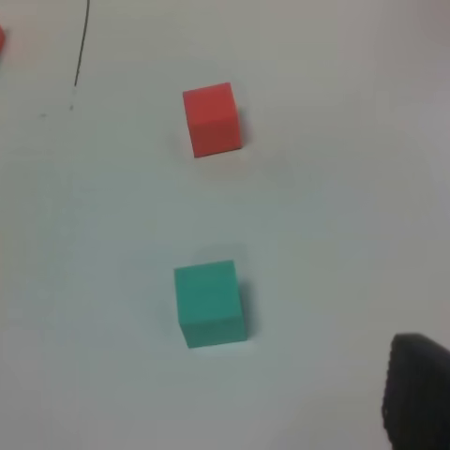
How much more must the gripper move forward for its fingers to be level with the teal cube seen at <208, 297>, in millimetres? 209
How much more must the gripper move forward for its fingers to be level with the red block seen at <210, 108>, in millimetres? 357
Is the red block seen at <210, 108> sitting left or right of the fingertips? right
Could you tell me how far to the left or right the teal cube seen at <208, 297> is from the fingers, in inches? 1 to the right
